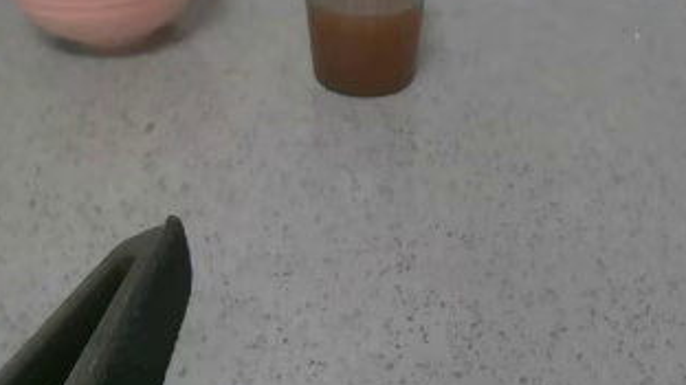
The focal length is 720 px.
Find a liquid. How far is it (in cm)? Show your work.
Location: (361, 5)
Opposite edges: (311, 31), (418, 31)
Span in pixels = 418 − 311 = 107 px
Physical span ≈ 6.8 cm
Distance from the camera = focal length × physical span / span in pixels = 720 × 6.8 / 107 = 45.8 cm
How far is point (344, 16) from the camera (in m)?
0.43
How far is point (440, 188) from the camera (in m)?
0.41
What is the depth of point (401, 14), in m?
0.44
